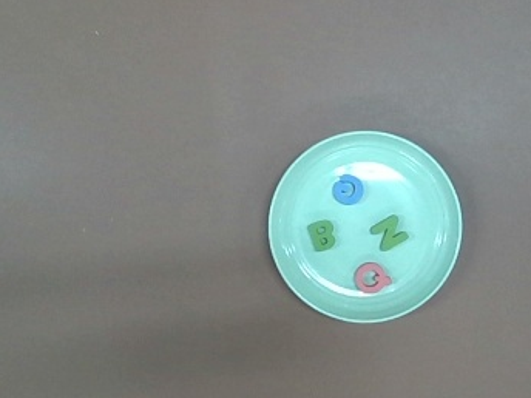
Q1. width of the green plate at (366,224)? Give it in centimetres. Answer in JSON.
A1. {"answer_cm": 19.6}

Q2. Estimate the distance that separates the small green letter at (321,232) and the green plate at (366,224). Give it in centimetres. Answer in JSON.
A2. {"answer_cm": 4.8}

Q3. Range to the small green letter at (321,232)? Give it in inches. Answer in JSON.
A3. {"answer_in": 24.9}

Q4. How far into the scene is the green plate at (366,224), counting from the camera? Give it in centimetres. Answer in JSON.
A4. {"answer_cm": 63.3}

